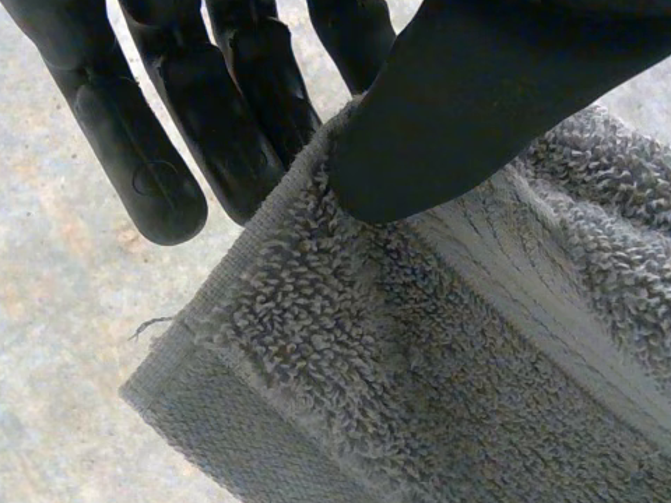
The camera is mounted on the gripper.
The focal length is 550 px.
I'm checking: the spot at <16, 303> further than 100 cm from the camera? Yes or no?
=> No
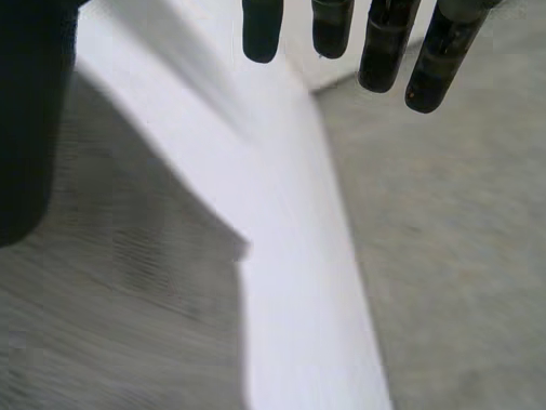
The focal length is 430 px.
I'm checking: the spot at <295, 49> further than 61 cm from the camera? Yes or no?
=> Yes
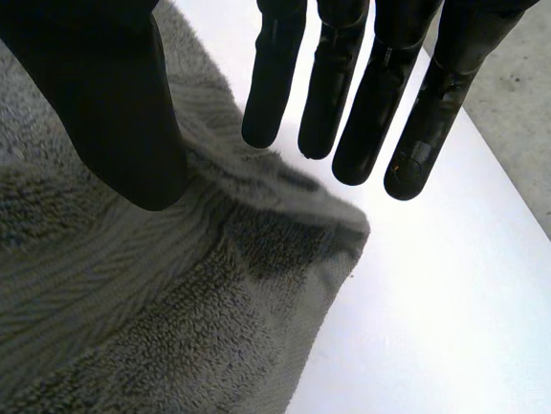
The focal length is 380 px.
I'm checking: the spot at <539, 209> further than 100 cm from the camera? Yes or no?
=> No
